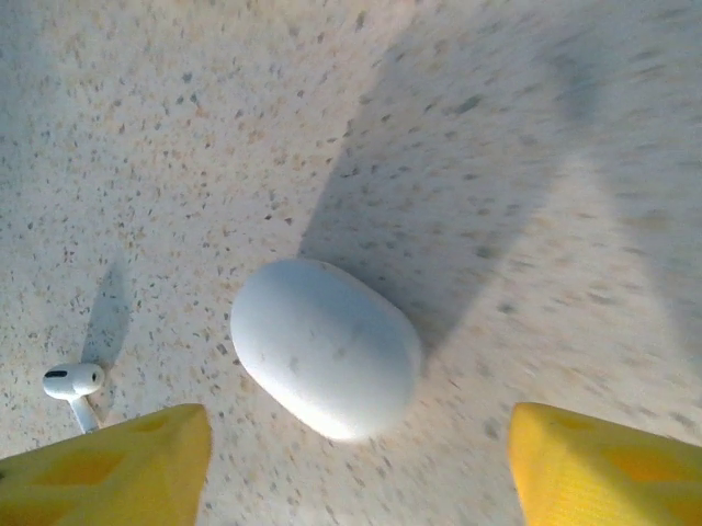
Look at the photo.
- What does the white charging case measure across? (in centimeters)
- around 5.8 centimetres
